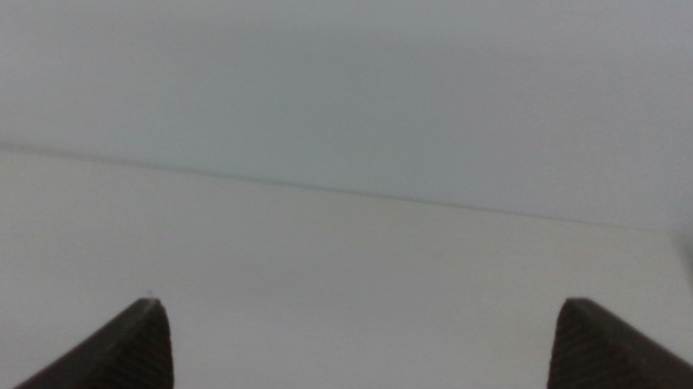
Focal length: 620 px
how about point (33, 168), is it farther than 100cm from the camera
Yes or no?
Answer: no
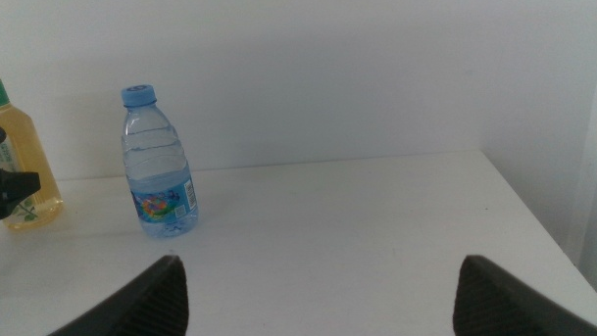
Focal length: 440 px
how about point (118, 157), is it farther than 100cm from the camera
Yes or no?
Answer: no
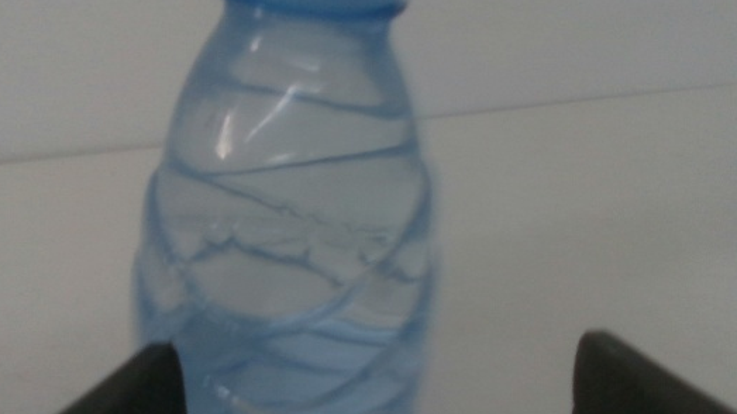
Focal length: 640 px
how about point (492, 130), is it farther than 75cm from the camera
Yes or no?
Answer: no
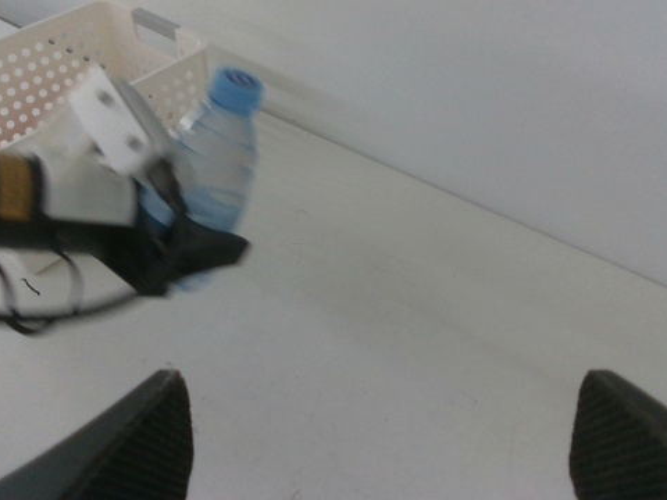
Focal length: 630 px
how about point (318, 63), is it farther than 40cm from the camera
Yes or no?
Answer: yes
